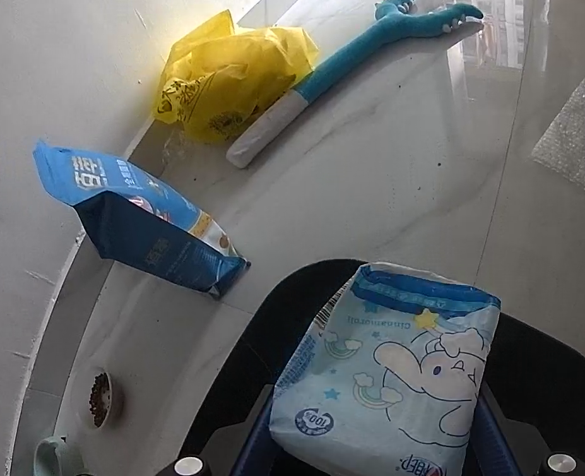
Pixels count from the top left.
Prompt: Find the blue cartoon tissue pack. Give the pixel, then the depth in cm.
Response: (394,386), 10.0 cm

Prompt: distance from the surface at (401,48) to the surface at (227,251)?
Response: The vector from the surface at (401,48) to the surface at (227,251) has a length of 55.9 cm.

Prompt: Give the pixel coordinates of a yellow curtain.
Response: I can't see the yellow curtain here.

